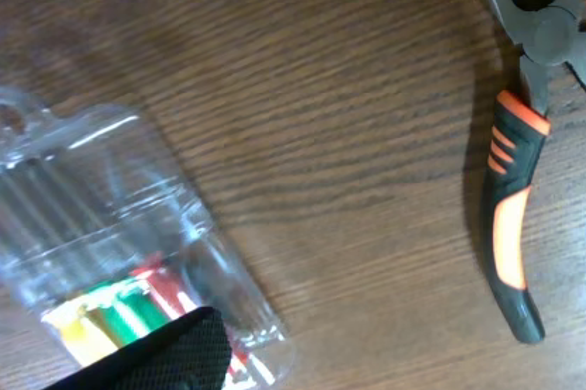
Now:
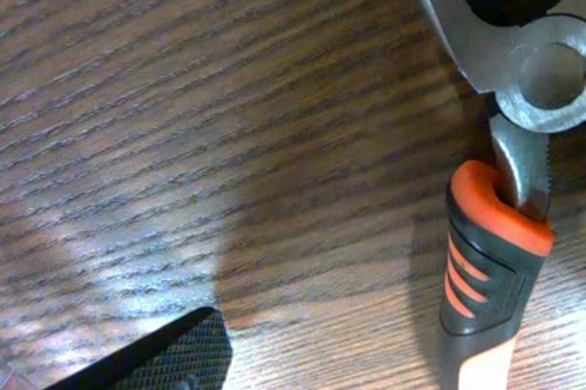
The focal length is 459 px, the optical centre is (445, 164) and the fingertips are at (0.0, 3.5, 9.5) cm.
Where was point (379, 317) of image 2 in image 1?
[443, 196]
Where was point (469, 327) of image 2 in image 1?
[503, 180]
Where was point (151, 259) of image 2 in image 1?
[315, 147]
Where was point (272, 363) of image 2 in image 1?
[371, 230]
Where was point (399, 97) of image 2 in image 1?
[469, 54]
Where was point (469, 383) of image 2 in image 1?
[500, 220]
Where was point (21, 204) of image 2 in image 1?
[250, 108]
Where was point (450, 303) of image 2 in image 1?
[491, 168]
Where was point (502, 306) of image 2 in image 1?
[521, 166]
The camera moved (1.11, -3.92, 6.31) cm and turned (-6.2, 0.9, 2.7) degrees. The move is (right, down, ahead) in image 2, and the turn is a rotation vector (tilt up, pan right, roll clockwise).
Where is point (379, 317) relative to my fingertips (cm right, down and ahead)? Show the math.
Same point in image 1: (443, 196)
Lens distortion: small
Without the rotation = (443, 196) rotated by (6.2, -0.9, -2.7) degrees = (436, 147)
Parallax in y = 147 − 317 = -170 px
Pixels from centre = 147 − 164 = -17 px
Depth = (focal length × move down − pixels from centre × move ahead) ÷ parallax = (459 × (-3.92) − (-17) × 6.31) ÷ (-170) = (-1799.28 − (-107.27)) ÷ (-170) = -1692.01 ÷ (-170) = 10.0 cm
Right of the camera = (x − centre x) × depth ÷ focal length = (379 − 445) × 10.0 ÷ 459 = -1.4 cm
Down from the camera = (y − centre y) × depth ÷ focal length = (317 − 164) × 10.0 ÷ 459 = 3.3 cm
From the fingertips = (right, down, depth) − fingertips = (-1.4, 3.3, 10.0) − (0.0, 3.5, 9.5) = (-1.4, -0.2, 0.5) cm
Would the fingertips close on that exact spot? yes
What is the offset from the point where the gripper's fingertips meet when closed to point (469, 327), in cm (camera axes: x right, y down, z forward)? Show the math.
Same point in image 1: (503, 180)
Lens distortion: small
Without the rotation = (503, 180) rotated by (6.2, -0.9, -2.7) degrees = (495, 128)
Parallax in y = 128 − 327 = -199 px
Pixels from centre = 128 − 164 = -36 px
Depth = (focal length × move down − pixels from centre × move ahead) ÷ parallax = (459 × (-3.92) − (-36) × 6.31) ÷ (-199) = (-1799.28 − (-227.16)) ÷ (-199) = -1572.12 ÷ (-199) = 7.9 cm
Right of the camera = (x − centre x) × depth ÷ focal length = (469 − 445) × 7.9 ÷ 459 = 0.4 cm
Down from the camera = (y − centre y) × depth ÷ focal length = (327 − 164) × 7.9 ÷ 459 = 2.8 cm
From the fingertips = (right, down, depth) − fingertips = (0.4, 2.8, 7.9) − (0.0, 3.5, 9.5) = (0.4, -0.7, -1.6) cm
Would the fingertips close on that exact spot? maybe
